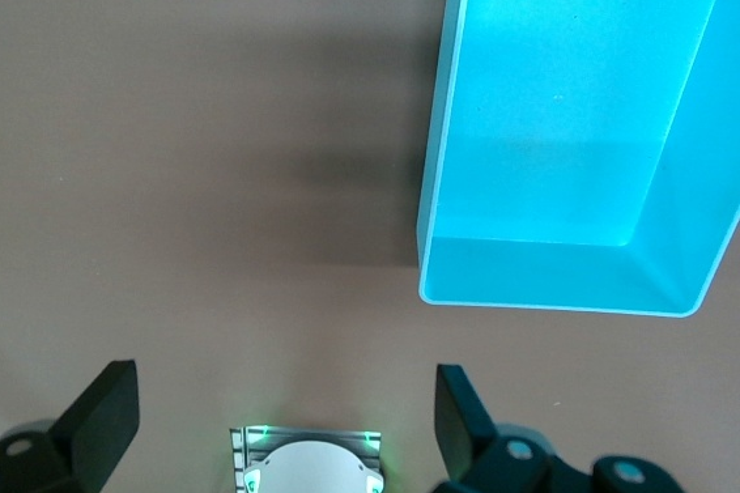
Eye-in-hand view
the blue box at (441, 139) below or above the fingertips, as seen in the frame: above
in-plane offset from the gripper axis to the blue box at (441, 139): 99mm right / 74mm up
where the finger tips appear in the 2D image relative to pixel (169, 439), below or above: above
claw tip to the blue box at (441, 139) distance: 253mm
